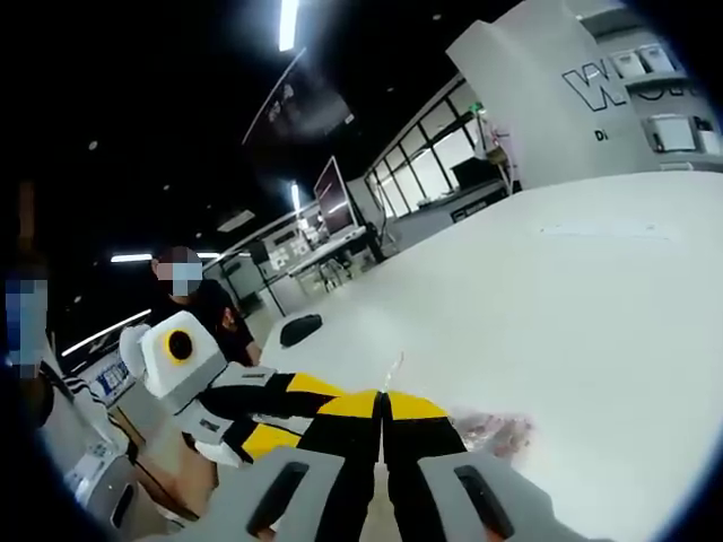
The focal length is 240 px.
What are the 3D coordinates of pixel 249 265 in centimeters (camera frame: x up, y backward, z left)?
(34.1, -466.2, 272.9)

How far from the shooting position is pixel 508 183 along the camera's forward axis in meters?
2.370

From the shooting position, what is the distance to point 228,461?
0.095m

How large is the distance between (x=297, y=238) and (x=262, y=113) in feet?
14.964

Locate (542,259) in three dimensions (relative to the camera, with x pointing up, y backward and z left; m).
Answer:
(0.033, -0.288, -0.248)

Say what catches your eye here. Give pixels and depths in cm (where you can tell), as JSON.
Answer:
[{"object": "bag", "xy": [495, 430], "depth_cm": 11.6}, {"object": "white table", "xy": [588, 305]}, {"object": "person", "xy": [201, 311]}]

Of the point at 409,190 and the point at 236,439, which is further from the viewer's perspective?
the point at 409,190

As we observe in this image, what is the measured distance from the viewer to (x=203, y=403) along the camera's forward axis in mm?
133

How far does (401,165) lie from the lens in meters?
4.865

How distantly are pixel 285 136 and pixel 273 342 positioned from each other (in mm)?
704

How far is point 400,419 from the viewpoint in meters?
0.080

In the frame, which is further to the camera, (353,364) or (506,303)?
(353,364)

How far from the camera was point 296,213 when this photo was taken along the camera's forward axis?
16.299 ft

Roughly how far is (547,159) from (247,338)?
3.052 metres

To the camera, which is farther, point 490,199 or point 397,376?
point 490,199

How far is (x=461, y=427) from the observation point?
0.134 metres

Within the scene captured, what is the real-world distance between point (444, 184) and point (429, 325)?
4.745 m

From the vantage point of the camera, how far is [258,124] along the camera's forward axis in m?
0.732
